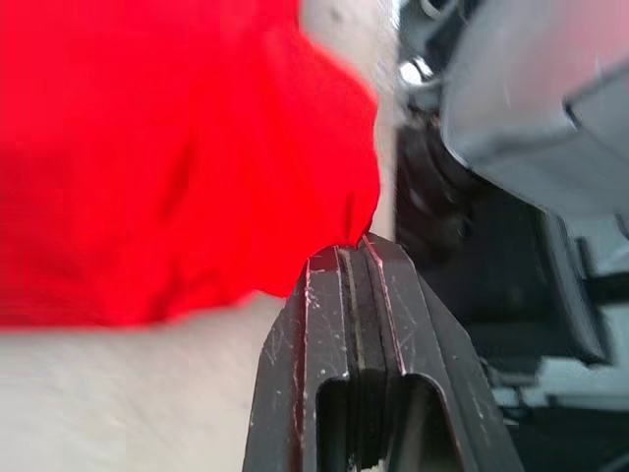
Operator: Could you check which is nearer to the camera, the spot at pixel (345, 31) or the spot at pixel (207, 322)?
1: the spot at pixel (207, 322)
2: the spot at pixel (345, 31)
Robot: 1: the spot at pixel (207, 322)
